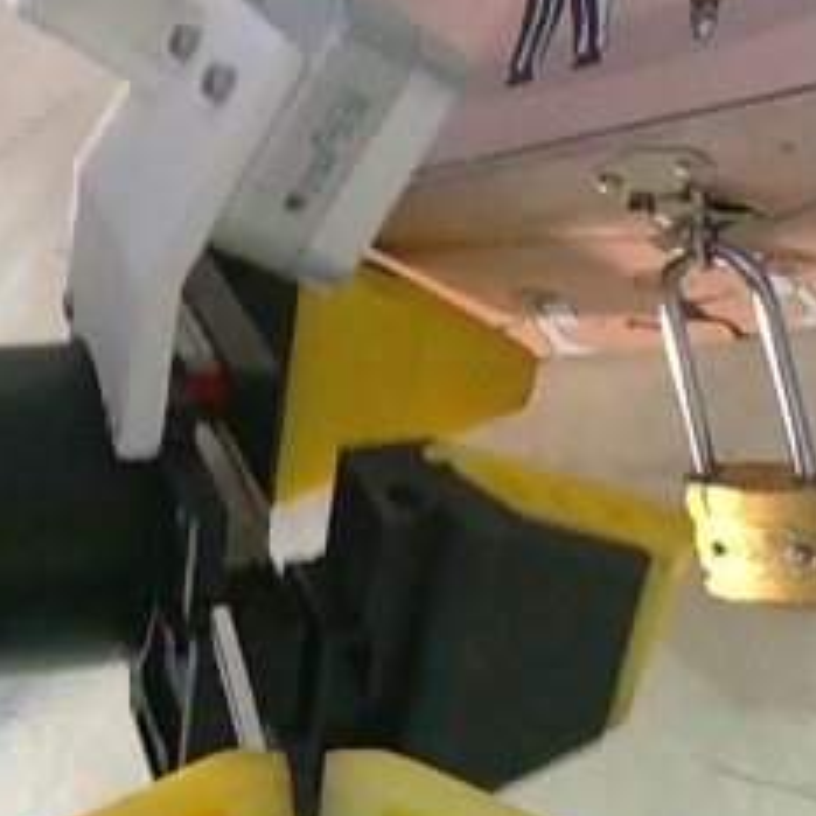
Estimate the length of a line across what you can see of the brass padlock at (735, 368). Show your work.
Physical size ≈ 7.1 cm
Opposite edges: (705, 234), (789, 603)
Apparent size = √((789 − 705)² + (603 − 234)²) = 378 px
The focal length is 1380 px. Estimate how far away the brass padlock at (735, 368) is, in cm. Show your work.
Distance from the camera = focal length × physical size / apparent size = 1380 × 7.1 / 378 = 25.9 cm
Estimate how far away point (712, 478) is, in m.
0.269
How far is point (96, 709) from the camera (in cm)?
39.4
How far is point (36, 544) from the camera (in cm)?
21.2
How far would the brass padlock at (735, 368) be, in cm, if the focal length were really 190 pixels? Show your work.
Distance from the camera = focal length × physical size / apparent size = 190 × 7.1 / 378 = 3.6 cm
